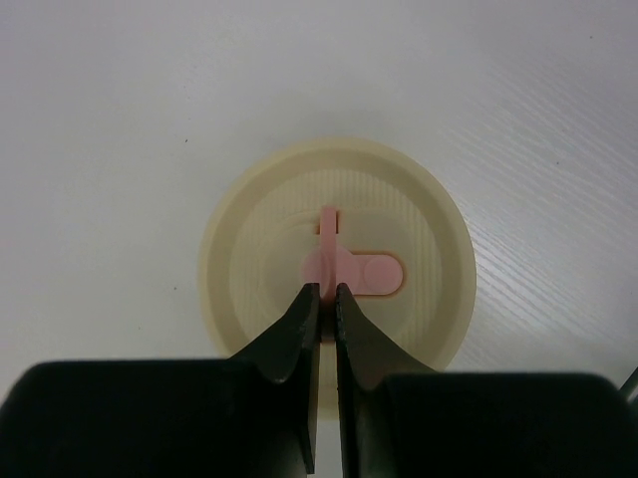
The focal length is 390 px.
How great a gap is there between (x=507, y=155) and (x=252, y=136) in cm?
14.6

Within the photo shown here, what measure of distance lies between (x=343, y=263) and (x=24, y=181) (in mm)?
219

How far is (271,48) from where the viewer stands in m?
0.232

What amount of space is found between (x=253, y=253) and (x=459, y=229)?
0.083 m

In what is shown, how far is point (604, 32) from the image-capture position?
0.216 metres

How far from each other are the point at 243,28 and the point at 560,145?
0.197m

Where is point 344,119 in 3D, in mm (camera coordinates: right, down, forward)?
(12, -70, 226)

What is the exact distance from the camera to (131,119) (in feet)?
0.776

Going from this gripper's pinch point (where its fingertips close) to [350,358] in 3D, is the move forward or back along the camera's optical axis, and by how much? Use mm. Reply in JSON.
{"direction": "back", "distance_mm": 71}

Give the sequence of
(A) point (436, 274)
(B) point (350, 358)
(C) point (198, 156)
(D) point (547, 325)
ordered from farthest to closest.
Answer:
(C) point (198, 156), (D) point (547, 325), (A) point (436, 274), (B) point (350, 358)

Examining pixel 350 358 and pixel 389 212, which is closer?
pixel 350 358

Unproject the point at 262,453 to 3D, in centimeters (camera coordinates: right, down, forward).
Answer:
(-0.7, 2.3, 4.2)

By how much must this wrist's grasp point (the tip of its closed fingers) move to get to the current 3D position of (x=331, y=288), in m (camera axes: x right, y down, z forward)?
(0.002, -0.002, -0.008)

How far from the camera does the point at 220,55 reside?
0.769 ft

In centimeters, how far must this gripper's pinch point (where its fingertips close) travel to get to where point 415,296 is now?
3.6

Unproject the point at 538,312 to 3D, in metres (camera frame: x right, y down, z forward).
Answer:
(0.117, 0.040, 0.210)

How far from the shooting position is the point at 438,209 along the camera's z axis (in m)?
0.154

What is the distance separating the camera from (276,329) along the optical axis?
9.7 cm

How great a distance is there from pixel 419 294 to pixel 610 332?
0.130 metres

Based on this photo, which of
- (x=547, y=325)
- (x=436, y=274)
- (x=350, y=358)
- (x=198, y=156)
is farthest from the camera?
(x=198, y=156)

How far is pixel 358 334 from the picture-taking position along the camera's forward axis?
93 mm

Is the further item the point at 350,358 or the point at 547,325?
the point at 547,325

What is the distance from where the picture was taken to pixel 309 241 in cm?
15.9

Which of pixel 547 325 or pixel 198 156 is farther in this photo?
pixel 198 156

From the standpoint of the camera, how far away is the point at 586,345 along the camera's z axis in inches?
8.15

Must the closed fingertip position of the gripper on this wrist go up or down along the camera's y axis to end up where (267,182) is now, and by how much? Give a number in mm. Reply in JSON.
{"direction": "up", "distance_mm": 43}

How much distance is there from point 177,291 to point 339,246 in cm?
12.2
